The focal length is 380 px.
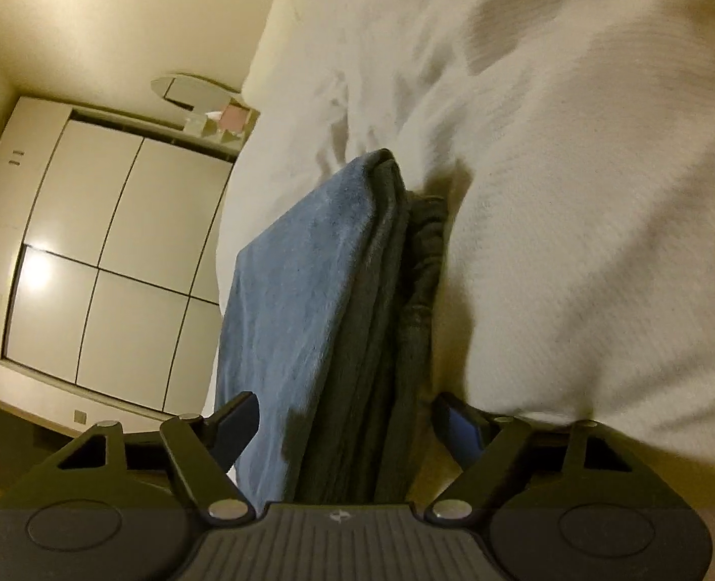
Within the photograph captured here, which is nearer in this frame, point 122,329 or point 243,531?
point 243,531

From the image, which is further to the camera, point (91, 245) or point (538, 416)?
point (91, 245)

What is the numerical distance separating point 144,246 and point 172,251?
18.9 cm

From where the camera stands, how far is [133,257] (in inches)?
79.91

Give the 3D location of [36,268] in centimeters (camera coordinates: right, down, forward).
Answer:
(-211.1, -19.6, 181.7)

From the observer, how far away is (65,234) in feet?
6.113

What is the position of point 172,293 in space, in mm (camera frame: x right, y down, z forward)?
(-1140, 5, 2124)

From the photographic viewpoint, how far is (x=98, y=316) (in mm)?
1985

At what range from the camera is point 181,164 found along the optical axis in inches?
81.10

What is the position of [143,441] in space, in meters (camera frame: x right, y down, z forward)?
(-0.050, 0.035, 0.073)

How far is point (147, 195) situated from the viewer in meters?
2.016

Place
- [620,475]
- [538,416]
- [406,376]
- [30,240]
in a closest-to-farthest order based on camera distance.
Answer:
[620,475]
[538,416]
[406,376]
[30,240]

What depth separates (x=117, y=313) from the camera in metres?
2.026

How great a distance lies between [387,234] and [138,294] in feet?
7.726

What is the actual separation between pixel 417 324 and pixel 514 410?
0.053m

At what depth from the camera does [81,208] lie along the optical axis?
74.13 inches

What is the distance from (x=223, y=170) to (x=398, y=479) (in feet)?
7.638

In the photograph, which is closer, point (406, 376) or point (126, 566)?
point (126, 566)

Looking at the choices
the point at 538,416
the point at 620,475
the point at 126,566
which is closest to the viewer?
the point at 126,566

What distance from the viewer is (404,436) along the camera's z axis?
0.440ft

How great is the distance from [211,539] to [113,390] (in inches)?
102.95

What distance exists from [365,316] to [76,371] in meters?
2.654

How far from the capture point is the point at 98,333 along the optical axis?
6.532ft
